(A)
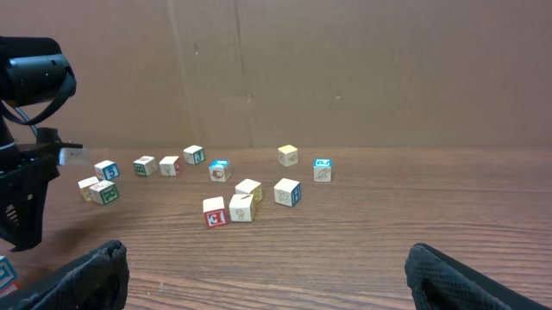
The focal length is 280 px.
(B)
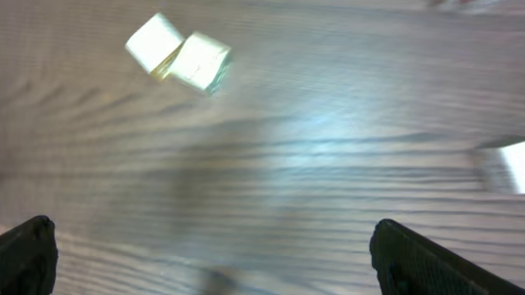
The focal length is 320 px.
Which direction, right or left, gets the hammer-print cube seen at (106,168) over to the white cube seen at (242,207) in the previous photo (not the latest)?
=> Right.
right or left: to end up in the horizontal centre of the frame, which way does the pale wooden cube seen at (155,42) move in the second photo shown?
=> Right.
